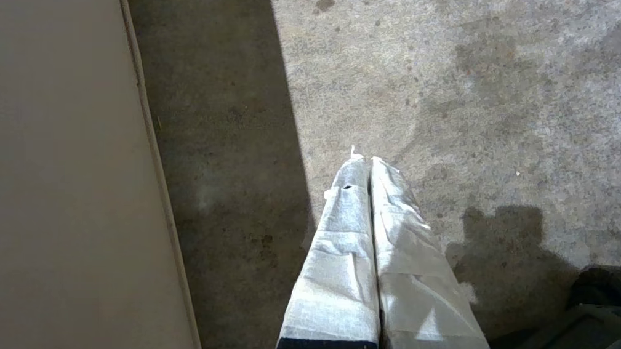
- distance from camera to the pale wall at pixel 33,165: 23.2 centimeters
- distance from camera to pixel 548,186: 52.7 centimeters
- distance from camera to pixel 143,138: 39.1 centimeters
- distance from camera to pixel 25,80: 24.0 centimeters
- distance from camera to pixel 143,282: 33.3 centimeters
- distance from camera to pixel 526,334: 53.0 centimeters
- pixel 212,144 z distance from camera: 56.8 centimeters
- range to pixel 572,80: 51.8 centimeters
